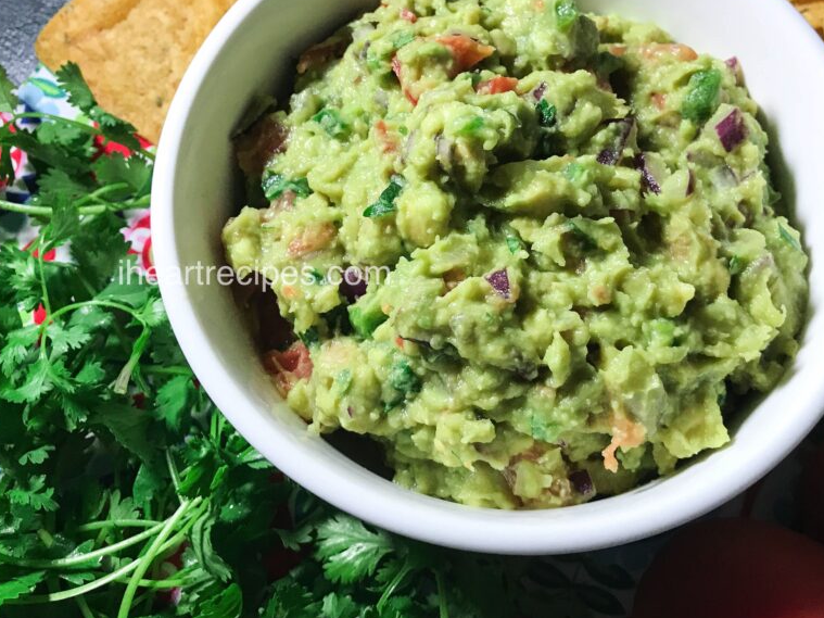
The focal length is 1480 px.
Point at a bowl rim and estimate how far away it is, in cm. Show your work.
Pixel: (446, 513)
Edge pixels: (179, 84), (769, 468)
Apparent size = sqrt((769 - 179)^2 + (468 - 84)^2) = 704 px
True size: about 13.9 cm
Distance = focal length * true size / apparent size = 1480 * 13.9 / 704 = 29.2 cm
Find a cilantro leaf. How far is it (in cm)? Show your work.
Pixel: (351, 549)
Edge pixels: (317, 544), (390, 554)
Apparent size = sqrt((390 - 317)^2 + (554 - 544)^2) = 74 px
True size: about 1.7 cm
Distance = focal length * true size / apparent size = 1480 * 1.7 / 74 = 34.0 cm
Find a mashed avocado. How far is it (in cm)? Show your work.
Pixel: (518, 243)
Edge pixels: (251, 127), (789, 358)
Apparent size = sqrt((789 - 251)^2 + (358 - 127)^2) = 585 px
True size: about 11.6 cm
Distance = focal length * true size / apparent size = 1480 * 11.6 / 585 = 29.3 cm
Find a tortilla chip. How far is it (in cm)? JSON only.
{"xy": [154, 24], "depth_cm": 39.2}
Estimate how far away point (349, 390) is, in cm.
28.9
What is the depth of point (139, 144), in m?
0.382
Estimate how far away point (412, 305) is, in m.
0.279
